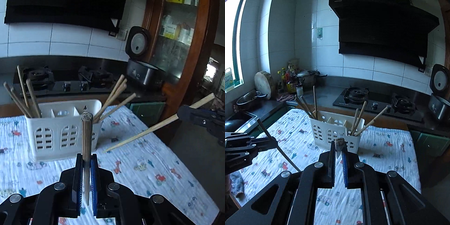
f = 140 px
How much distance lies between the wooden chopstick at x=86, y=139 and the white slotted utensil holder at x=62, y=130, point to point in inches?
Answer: 9.0 inches
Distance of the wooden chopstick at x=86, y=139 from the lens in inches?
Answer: 4.0 inches
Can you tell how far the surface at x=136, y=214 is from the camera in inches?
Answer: 2.2 inches
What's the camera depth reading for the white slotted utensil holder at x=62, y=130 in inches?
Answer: 12.2 inches
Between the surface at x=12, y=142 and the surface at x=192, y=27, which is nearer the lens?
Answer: the surface at x=12, y=142
